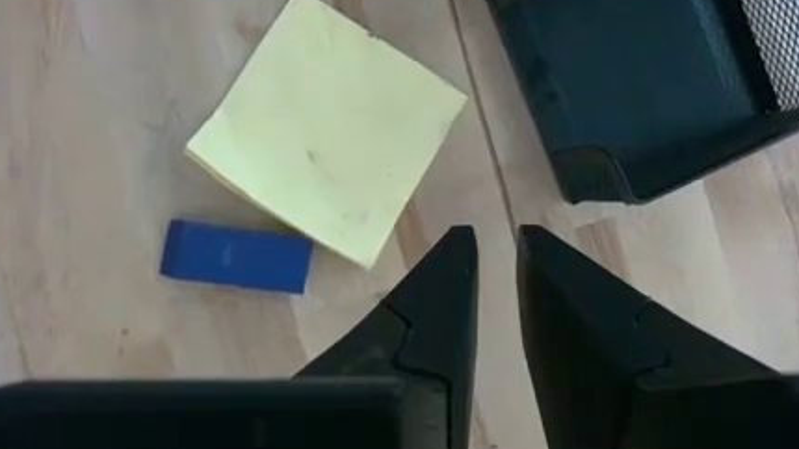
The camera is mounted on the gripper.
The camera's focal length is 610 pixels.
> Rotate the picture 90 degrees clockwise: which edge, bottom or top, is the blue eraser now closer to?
top
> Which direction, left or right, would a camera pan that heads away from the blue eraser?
right
